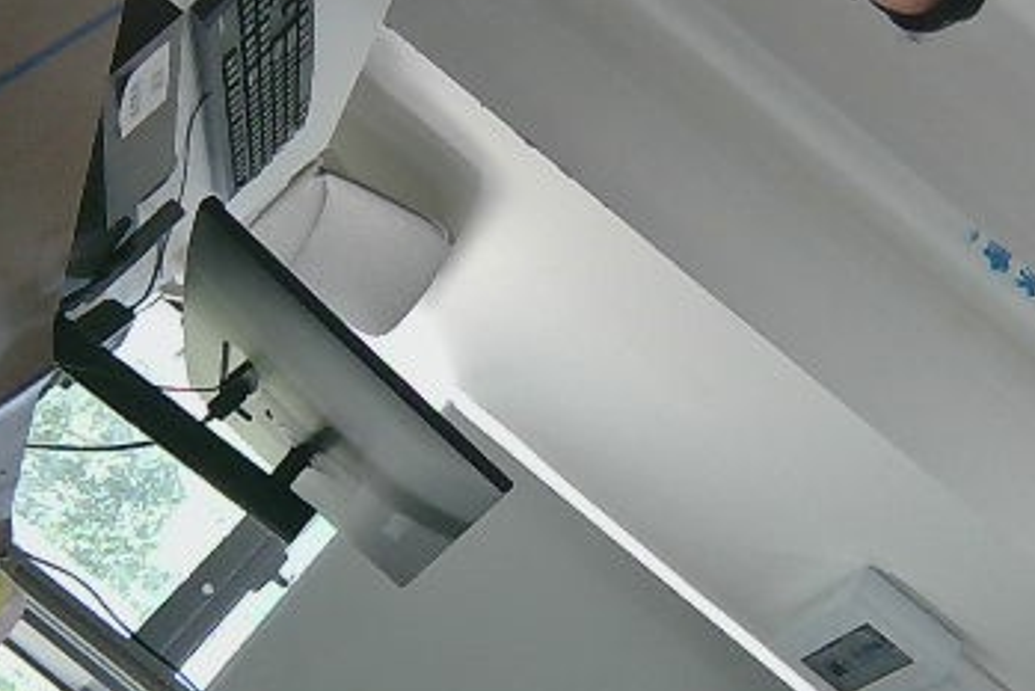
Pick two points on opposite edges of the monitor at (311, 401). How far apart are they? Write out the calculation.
True size ≈ 31.4 cm
Edges: (185, 280), (455, 538)
Size in pixels = √((455 - 185)² + (538 - 280)²) = 373 px
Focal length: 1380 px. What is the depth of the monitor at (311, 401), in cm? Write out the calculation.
Depth = focal length × true size / size in pixels = 1380 × 31.4 / 373 = 116.2 cm
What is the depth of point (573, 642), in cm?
284.5
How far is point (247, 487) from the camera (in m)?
1.232
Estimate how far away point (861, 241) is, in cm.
253.5
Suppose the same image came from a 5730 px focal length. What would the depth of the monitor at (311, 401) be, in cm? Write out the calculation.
Depth = focal length × true size / size in pixels = 5730 × 31.4 / 373 = 482.4 cm
